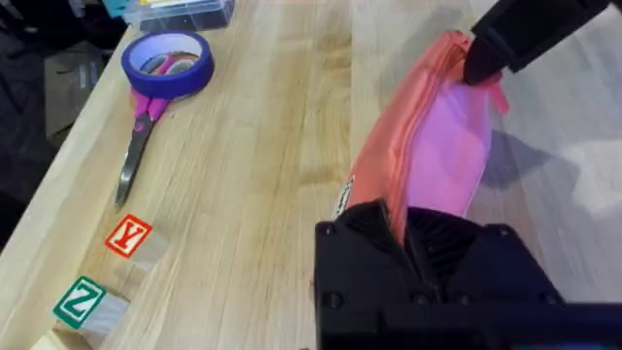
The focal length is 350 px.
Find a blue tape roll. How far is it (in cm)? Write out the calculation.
Pixel: (162, 87)
Endpoints: (126, 75), (210, 52)
Span in the image = sqrt((210 - 126)**2 + (75 - 52)**2) = 87 px
Real span ~ 9.2 cm
Depth = focal length * real span / span in the image = 350 * 9.2 / 87 = 37.0 cm
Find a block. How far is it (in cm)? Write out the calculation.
Pixel: (137, 243)
Endpoints: (115, 226), (159, 258)
Span in the image = sqrt((159 - 115)**2 + (258 - 226)**2) = 54 px
Real span ~ 4.3 cm
Depth = focal length * real span / span in the image = 350 * 4.3 / 54 = 27.9 cm
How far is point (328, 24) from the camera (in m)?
0.437
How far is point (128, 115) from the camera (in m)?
0.402
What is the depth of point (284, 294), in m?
0.265
